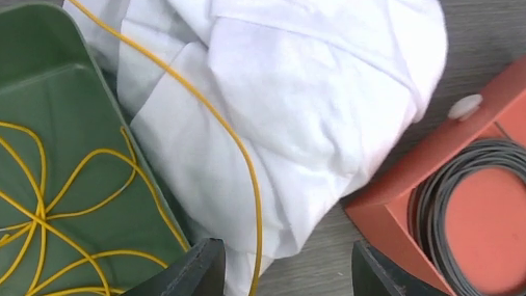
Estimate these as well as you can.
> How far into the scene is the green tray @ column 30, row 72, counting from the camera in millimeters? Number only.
203
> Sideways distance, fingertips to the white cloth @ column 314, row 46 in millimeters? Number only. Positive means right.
12
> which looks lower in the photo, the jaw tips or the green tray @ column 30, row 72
the jaw tips
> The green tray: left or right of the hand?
left
